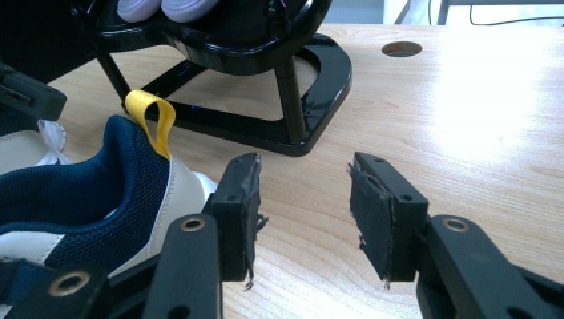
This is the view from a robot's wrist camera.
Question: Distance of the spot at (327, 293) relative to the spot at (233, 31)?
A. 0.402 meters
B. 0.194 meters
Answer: B

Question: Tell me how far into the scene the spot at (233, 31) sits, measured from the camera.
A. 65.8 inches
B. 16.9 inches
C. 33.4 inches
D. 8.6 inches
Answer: D

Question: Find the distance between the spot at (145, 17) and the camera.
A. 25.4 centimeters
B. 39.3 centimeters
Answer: A

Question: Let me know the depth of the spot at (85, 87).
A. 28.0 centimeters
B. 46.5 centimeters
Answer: B

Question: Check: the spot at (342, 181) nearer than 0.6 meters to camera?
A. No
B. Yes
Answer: B

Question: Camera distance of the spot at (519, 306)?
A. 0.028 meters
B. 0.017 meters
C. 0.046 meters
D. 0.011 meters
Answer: C

